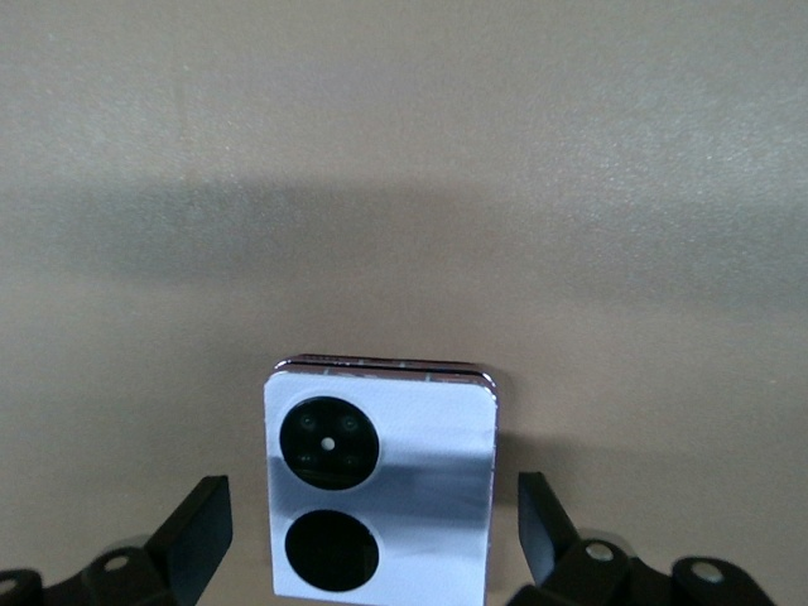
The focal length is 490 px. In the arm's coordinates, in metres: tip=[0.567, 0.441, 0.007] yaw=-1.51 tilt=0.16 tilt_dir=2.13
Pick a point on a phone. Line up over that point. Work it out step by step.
Phone: pixel (380, 489)
Spot straight below the gripper: (374, 482)
Error right in the picture ≈ 0.004 m
Error up in the picture ≈ 0.005 m
Picture right, in the arm's axes = (cos(yaw), sin(yaw)) = (cos(-1.51), sin(-1.51)) = (0.061, -0.998)
Picture up, in the arm's axes = (-sin(yaw), cos(yaw)) = (0.998, 0.061)
Move = error right · picture right + error up · picture up = 0.004 · (0.061, -0.998) + 0.005 · (0.998, 0.061) = (0.005, -0.004) m
Goal = tip + move = (0.567, 0.441) + (0.005, -0.004) = (0.572, 0.437) m
Distance to move = √(0.005² + (-0.004)²) = 0.006 m
Lined up to begin with (within 0.02 m)? 0.006 < 0.02, so yes
